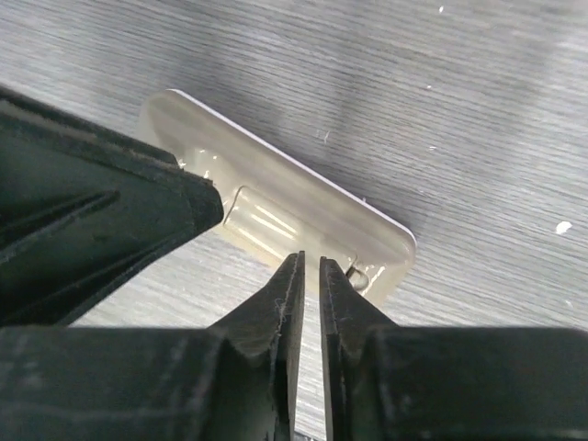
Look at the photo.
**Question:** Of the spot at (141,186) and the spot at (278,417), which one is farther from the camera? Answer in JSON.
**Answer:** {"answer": "spot at (141,186)"}

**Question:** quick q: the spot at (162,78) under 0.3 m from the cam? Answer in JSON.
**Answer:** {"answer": true}

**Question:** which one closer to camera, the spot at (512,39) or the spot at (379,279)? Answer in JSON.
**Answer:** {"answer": "spot at (512,39)"}

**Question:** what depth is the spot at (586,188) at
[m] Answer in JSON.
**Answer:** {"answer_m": 0.143}

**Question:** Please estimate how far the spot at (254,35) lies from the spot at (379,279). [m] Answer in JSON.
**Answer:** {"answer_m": 0.111}

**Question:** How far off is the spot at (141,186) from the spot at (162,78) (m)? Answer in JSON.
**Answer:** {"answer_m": 0.085}

